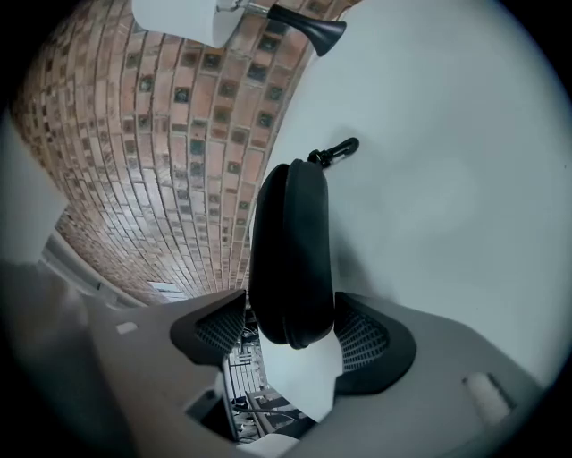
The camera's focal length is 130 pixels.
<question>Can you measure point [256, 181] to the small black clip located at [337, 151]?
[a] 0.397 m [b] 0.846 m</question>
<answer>a</answer>
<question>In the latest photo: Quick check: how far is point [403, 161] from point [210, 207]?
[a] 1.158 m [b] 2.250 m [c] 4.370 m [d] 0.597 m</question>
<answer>d</answer>
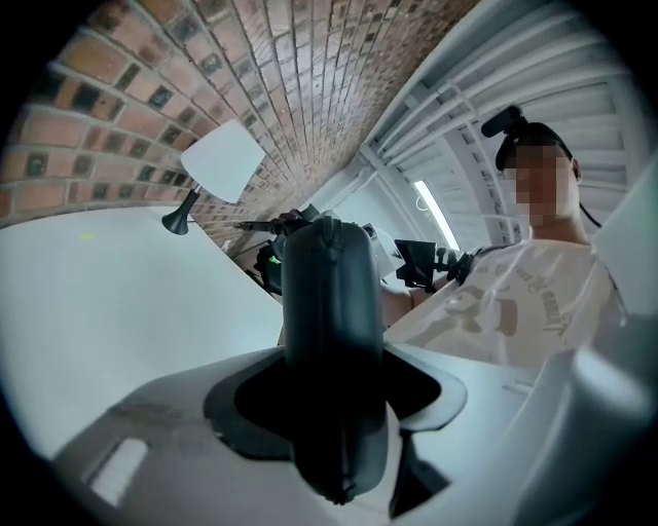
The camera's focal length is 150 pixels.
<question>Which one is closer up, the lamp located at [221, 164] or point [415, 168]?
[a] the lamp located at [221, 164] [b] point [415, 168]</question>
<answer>a</answer>
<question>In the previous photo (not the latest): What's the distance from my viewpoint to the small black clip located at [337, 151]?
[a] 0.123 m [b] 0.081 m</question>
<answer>a</answer>
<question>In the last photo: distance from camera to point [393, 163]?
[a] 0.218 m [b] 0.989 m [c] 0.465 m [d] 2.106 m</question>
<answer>d</answer>
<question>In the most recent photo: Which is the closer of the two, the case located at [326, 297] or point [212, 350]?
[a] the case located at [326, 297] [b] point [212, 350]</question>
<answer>a</answer>
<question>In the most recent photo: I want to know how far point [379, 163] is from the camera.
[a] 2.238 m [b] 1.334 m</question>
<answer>a</answer>
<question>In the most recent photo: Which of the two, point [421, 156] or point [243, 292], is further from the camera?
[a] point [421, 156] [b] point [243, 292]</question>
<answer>a</answer>
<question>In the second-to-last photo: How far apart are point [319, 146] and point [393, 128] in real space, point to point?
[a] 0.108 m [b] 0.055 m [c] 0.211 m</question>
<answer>a</answer>
